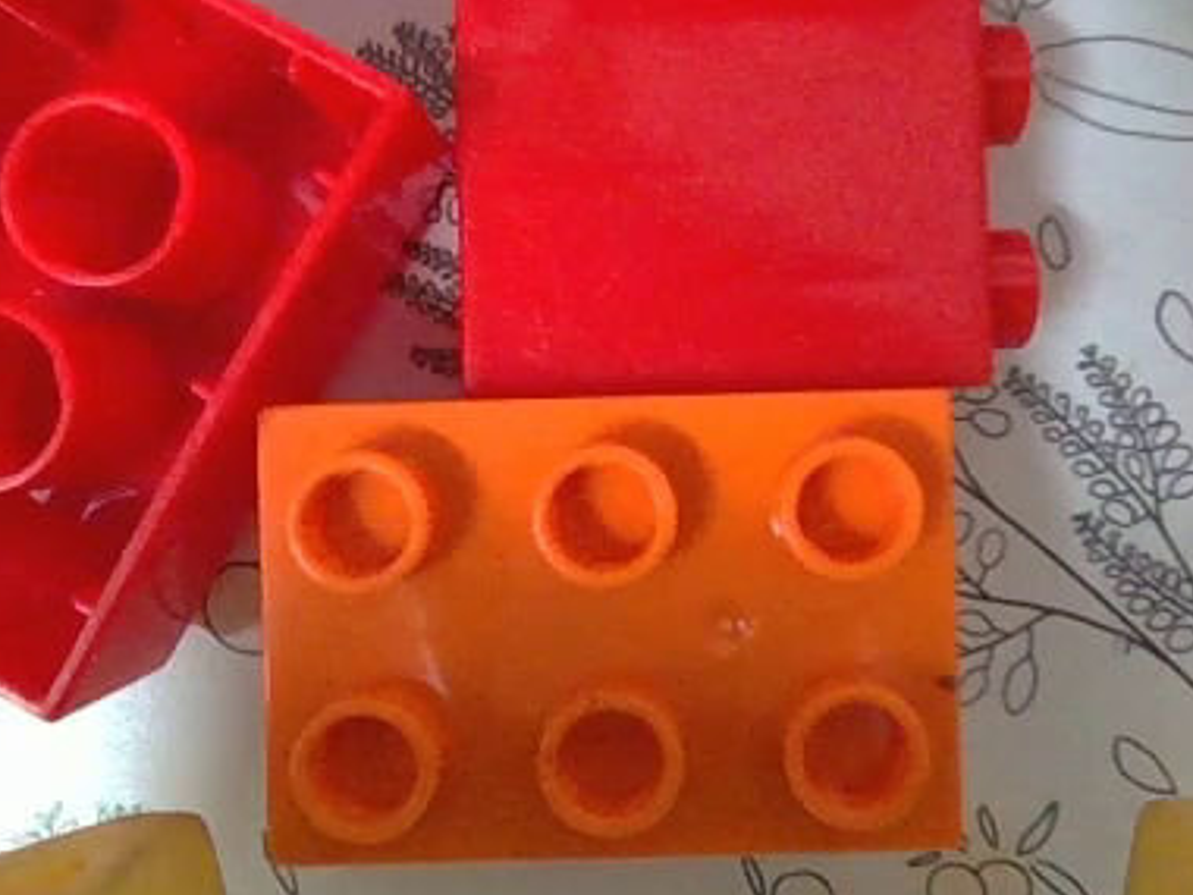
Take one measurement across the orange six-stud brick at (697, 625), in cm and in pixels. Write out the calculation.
Actual span ≈ 4.7 cm
Opposite edges: (265, 636), (956, 619)
Apparent span = √((956 - 265)² + (636 - 619)²) = 691 px
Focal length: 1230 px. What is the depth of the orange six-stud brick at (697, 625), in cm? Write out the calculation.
Distance from the camera = focal length × actual span / apparent span = 1230 × 4.7 / 691 = 8.4 cm
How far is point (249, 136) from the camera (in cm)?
9.4
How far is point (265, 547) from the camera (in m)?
0.083
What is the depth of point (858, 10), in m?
0.087
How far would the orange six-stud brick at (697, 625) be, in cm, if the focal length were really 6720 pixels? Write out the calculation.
Distance from the camera = focal length × actual span / apparent span = 6720 × 4.7 / 691 = 45.7 cm
